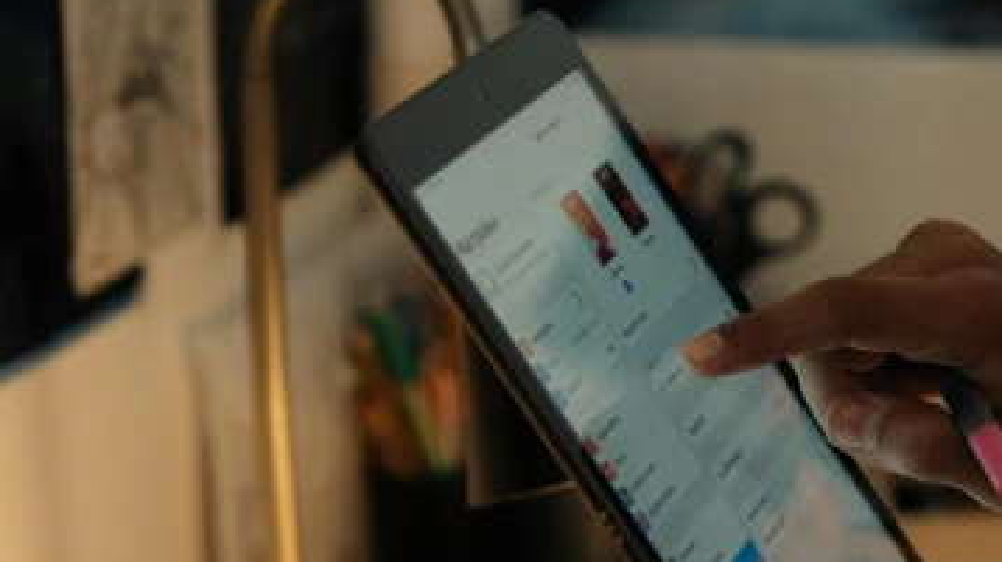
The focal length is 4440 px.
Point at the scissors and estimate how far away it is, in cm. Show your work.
Pixel: (745, 205)
Edge pixels: (689, 149), (796, 253)
Size in pixels = √((796 - 689)² + (253 - 149)²) = 149 px
Physical size ≈ 6.6 cm
Depth = focal length × physical size / size in pixels = 4440 × 6.6 / 149 = 196.7 cm
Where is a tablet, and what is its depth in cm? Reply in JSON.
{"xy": [678, 437], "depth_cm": 127.2}
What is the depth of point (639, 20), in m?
1.981
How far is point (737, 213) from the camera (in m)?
1.948
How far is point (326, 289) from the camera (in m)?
1.842
